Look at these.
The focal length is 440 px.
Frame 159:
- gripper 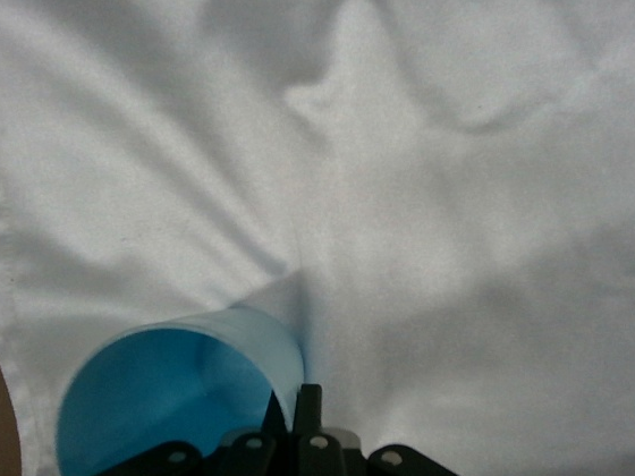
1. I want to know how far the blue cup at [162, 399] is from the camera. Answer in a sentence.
From where the picture was taken, the blue cup at [162, 399] is about 18.6 cm away.
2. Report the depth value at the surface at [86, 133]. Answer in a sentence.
The estimated depth of the surface at [86, 133] from the camera is 21.0 cm.
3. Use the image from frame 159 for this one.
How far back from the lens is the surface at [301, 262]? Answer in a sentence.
The surface at [301, 262] sits 20.6 cm from the camera.
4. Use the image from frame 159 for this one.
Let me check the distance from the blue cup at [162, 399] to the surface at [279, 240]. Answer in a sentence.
A straight line from the blue cup at [162, 399] to the surface at [279, 240] would be 8.6 cm long.
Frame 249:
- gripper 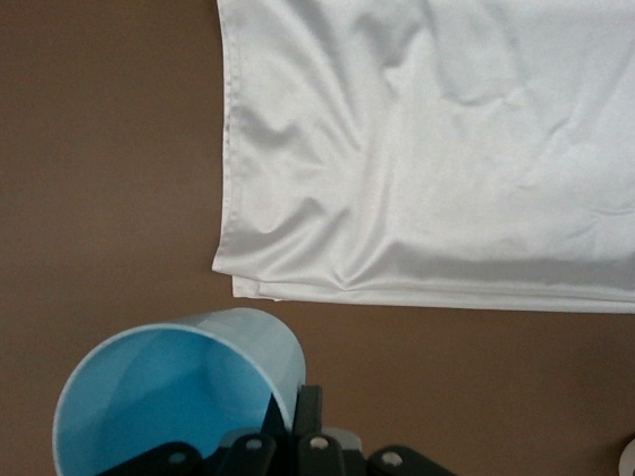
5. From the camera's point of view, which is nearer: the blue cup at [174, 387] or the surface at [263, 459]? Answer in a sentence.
Between the blue cup at [174, 387] and the surface at [263, 459], the one that comes first in depth is the surface at [263, 459].
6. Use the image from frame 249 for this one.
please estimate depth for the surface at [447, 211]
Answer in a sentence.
The surface at [447, 211] sits 45.0 cm from the camera.
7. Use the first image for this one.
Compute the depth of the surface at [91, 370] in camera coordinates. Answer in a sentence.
As far as I can tell, the surface at [91, 370] is 15.1 cm from the camera.
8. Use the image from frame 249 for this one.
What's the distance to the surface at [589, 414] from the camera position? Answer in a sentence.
The range from the camera to the surface at [589, 414] is 46.0 cm.
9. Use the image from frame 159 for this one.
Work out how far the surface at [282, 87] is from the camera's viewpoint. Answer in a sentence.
As far as I can tell, the surface at [282, 87] is 20.5 cm from the camera.
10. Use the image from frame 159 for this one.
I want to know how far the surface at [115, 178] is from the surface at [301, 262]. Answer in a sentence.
Taking depth into account, the surface at [115, 178] and the surface at [301, 262] are 9.7 cm apart.
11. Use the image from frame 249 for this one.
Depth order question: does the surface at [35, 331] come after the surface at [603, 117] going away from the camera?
yes
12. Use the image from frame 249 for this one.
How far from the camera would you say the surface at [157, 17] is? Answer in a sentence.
From the lens, the surface at [157, 17] is about 45.9 cm away.
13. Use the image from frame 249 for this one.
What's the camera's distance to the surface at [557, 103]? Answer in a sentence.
The surface at [557, 103] appears at a camera distance of 43.5 cm.
